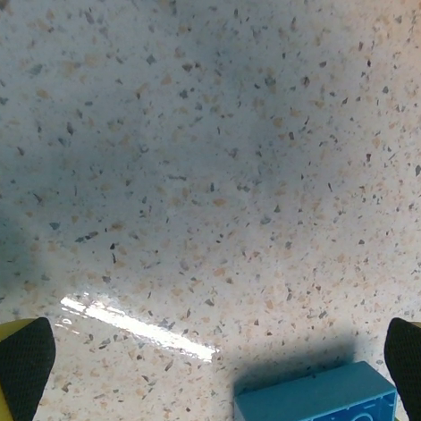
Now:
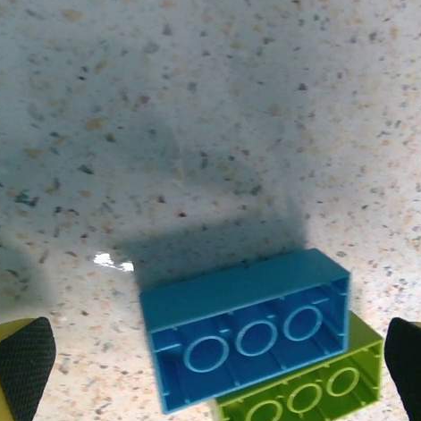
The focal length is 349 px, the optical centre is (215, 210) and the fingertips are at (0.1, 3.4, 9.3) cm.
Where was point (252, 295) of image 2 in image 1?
[326, 405]
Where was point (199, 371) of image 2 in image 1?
out of view
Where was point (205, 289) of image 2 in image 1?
[287, 396]
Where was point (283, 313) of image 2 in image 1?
[345, 418]
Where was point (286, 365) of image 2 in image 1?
out of view
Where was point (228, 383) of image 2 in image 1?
out of view
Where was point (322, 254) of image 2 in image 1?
[369, 366]
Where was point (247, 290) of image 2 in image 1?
[321, 400]
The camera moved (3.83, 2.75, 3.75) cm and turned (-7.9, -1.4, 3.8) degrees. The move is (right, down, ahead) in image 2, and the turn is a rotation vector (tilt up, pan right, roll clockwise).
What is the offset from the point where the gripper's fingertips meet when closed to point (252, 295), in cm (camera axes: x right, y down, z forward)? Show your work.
Same point in image 1: (326, 405)
Lens distortion: small
Without the rotation = (326, 405) rotated by (7.9, 1.4, -3.8) degrees = (339, 340)
Shift in x = 339 - 252 = 87 px
Pixels from centre = 339 - 215 = 124 px
Depth = (focal length * move right - pixels from centre * move ahead) / shift = (349 * 3.83 - 124 * 3.75) / 87 = (1336.67 - 465) / 87 = 871.67 / 87 = 10.0 cm
Right of the camera = (x - centre x) * depth / focal length = (252 - 215) * 10.0 / 349 = 1.1 cm
Down from the camera = (y - centre y) * depth / focal length = (295 - 210) * 10.0 / 349 = 2.4 cm
From the fingertips = (right, down, depth) - fingertips = (1.1, 2.4, 10.0) - (0.1, 3.4, 9.3) = (1.0, -1.0, 0.7) cm
Between the fingers? maybe
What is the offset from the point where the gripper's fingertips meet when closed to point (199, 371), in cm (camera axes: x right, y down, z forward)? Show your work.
Same point in image 1: out of view, so can't triangulate
Depth ~ 10.1 cm
Right of the camera = (x - centre x) * depth / focal length = (199 - 215) * 10.1 / 349 = -0.5 cm
Down from the camera = (y - centre y) * depth / focal length = (371 - 210) * 10.1 / 349 = 4.7 cm
From the fingertips = (right, down, depth) - fingertips = (-0.5, 4.7, 10.1) - (0.1, 3.4, 9.3) = (-0.6, 1.3, 0.8) cm
Between the fingers? maybe
